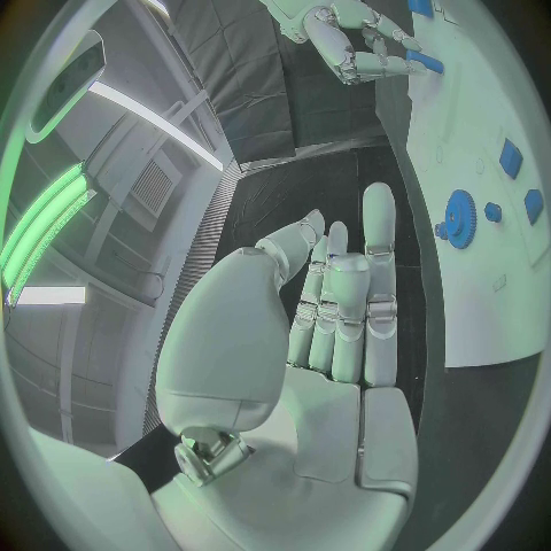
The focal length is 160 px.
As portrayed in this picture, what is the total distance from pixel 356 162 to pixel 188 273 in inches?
55.72

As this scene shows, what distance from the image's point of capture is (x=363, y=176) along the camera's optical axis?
0.801m

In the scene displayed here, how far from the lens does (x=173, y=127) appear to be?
3.294 feet

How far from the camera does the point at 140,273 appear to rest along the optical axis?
1319 mm

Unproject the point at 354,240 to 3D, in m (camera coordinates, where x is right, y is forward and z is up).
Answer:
(0.374, 0.713, 0.142)

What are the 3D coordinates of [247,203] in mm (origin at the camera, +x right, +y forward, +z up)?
(-239, 1131, 444)

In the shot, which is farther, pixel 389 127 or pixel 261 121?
pixel 261 121

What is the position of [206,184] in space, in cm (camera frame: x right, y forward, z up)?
(-85.7, 160.5, 86.9)

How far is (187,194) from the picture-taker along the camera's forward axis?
1692mm

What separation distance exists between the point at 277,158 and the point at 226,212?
570 mm

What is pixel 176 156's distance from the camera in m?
1.525

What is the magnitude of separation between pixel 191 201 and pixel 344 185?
64.63 inches

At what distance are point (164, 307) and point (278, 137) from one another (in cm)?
146.9

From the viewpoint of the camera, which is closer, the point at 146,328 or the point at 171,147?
the point at 146,328

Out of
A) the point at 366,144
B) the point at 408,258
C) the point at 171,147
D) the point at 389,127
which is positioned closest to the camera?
the point at 389,127

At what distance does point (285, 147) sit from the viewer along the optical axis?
1.056 metres

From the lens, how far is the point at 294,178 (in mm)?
1022

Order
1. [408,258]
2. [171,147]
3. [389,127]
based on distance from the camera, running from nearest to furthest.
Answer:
[389,127] → [408,258] → [171,147]

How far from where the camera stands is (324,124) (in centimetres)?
87.3

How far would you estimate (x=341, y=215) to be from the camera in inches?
30.77

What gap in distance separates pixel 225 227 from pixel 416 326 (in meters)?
1.281

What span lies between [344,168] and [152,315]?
1.889m

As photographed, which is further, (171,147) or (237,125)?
(171,147)
